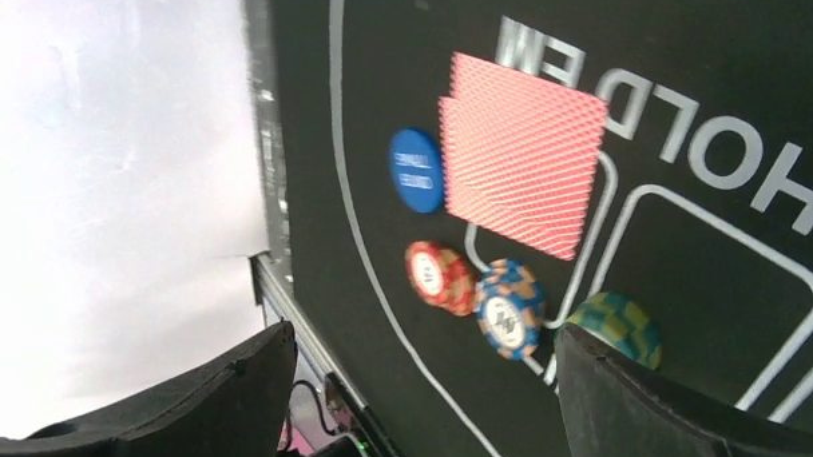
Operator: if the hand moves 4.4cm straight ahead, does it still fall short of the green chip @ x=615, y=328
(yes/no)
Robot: No.
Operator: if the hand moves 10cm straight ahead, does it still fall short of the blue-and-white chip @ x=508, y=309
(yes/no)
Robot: No.
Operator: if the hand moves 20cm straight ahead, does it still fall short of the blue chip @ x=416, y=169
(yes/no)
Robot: No.
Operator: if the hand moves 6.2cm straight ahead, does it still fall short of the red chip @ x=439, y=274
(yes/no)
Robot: Yes.
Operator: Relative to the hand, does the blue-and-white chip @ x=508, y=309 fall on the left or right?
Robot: Right.
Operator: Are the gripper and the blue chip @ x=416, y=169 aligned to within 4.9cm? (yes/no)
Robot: No.
